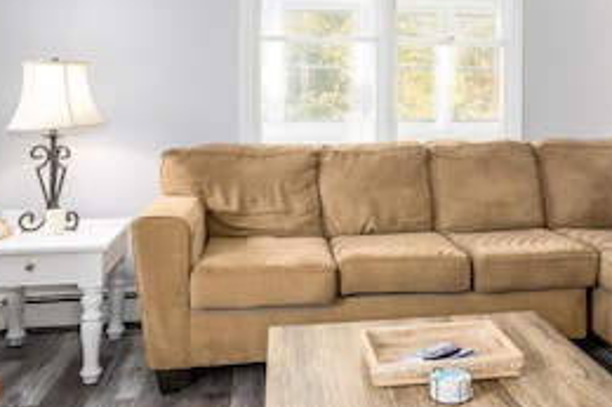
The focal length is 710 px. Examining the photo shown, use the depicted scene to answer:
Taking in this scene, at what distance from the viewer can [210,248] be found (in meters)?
3.16

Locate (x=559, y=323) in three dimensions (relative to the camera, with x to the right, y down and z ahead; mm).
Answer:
(1095, 514, 3008)

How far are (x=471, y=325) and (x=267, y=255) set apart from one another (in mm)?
1088

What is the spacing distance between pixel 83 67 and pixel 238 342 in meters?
1.45

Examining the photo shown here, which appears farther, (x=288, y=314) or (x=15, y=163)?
(x=15, y=163)

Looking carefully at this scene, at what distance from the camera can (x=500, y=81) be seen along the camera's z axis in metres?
3.95

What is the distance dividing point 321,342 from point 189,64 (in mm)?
2061

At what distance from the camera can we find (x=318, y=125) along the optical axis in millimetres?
3932

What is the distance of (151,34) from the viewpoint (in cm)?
375

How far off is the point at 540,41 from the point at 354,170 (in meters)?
1.39

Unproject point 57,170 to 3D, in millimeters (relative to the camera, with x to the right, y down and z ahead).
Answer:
(-1130, -174, 3541)

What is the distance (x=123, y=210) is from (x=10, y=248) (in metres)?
0.92

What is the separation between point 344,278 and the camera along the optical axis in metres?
2.93

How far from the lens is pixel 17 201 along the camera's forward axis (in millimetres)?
3812

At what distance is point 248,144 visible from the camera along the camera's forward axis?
11.8 ft

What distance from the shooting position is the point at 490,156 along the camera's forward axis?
11.5ft

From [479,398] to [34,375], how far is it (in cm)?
213

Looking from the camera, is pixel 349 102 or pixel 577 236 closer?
pixel 577 236

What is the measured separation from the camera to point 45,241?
3110mm

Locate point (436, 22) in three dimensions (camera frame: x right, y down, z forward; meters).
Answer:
(0.75, -1.03, 3.88)

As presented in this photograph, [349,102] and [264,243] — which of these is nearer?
[264,243]
